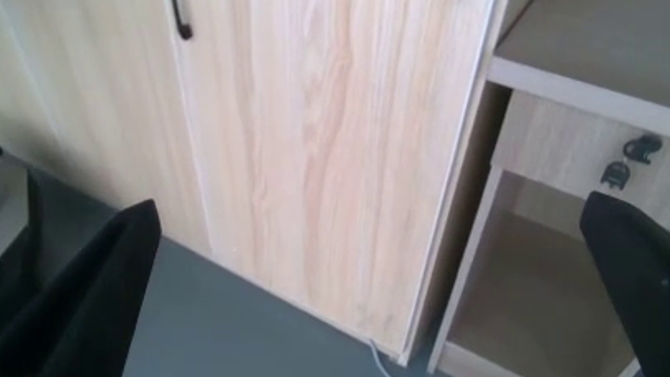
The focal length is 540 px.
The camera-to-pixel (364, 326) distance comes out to 0.94 m.
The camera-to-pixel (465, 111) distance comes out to 0.61 m.
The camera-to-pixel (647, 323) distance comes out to 0.11 m.
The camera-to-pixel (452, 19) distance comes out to 0.55 m.
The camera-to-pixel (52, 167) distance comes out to 1.20 m.
